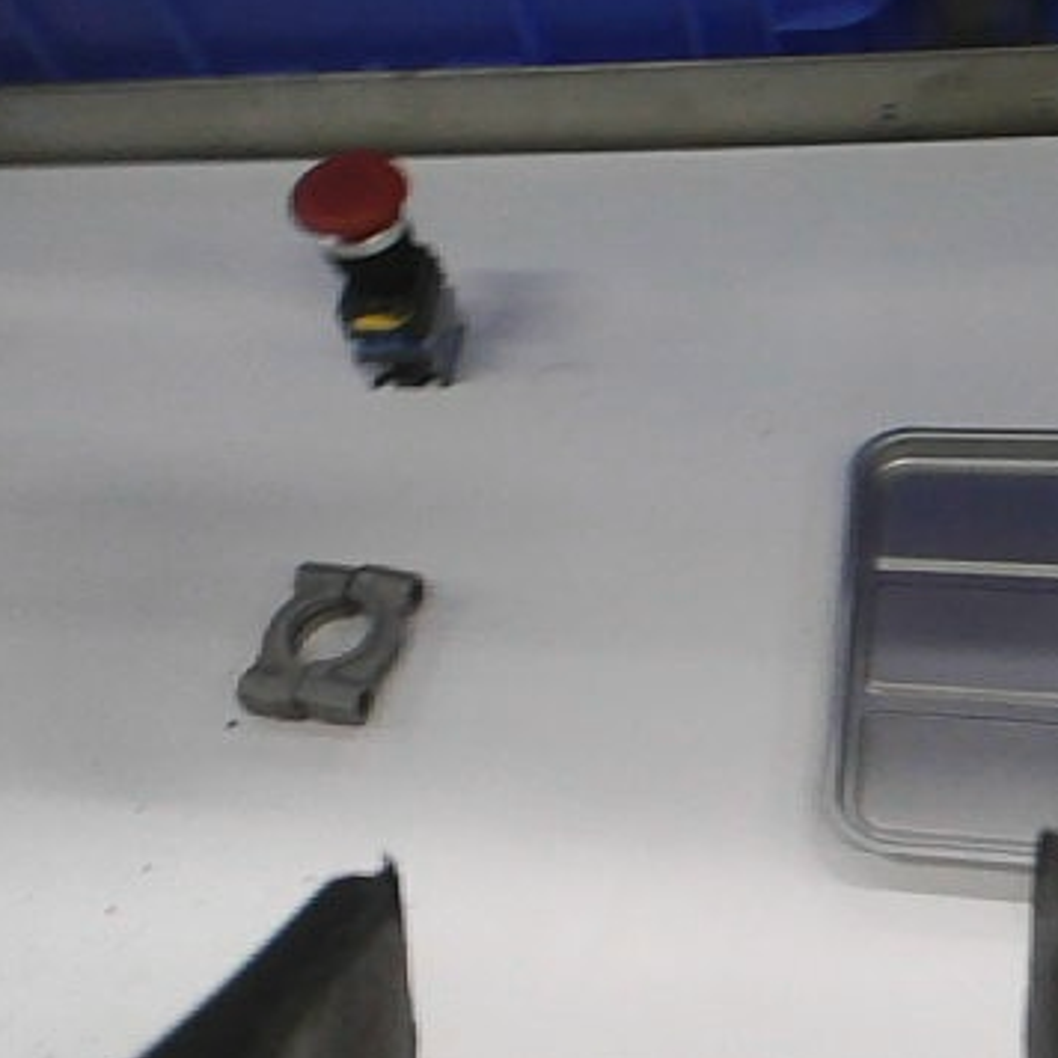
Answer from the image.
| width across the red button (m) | 0.035 |
